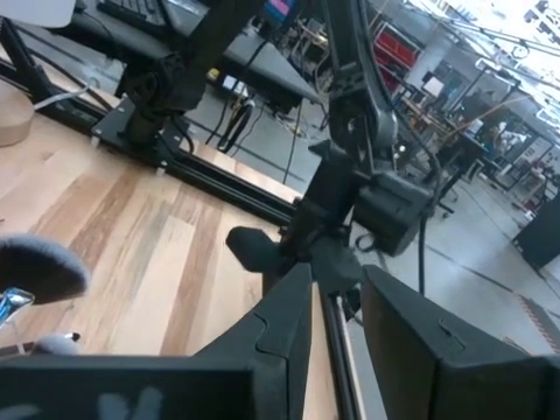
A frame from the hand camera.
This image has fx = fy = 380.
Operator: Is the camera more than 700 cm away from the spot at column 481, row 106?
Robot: no
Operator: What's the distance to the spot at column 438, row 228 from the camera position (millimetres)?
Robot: 4174 mm
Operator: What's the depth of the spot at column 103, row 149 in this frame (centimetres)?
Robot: 61.0 cm
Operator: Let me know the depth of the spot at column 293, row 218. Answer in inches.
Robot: 17.0 in
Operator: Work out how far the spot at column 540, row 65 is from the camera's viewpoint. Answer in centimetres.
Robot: 449.9 cm
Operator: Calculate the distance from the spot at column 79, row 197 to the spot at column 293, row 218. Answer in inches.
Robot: 11.2 in
